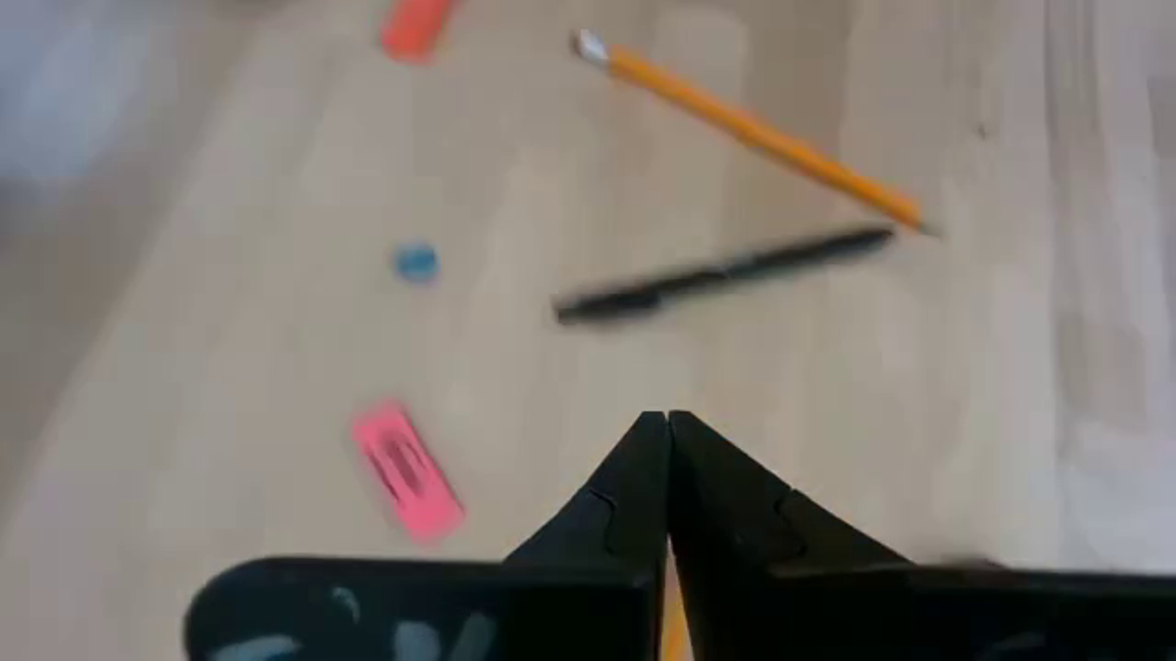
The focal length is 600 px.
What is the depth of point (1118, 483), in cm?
22.2
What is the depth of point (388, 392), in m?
0.228
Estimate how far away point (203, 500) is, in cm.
21.2
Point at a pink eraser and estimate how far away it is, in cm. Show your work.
Position in the image: (407, 472)
Edge pixels: (371, 410), (442, 534)
Apparent size = √((442 − 371)² + (534 − 410)²) = 143 px
Real size ≈ 5.4 cm
Depth = focal length × real size ÷ apparent size = 600 × 5.4 ÷ 143 = 22.7 cm
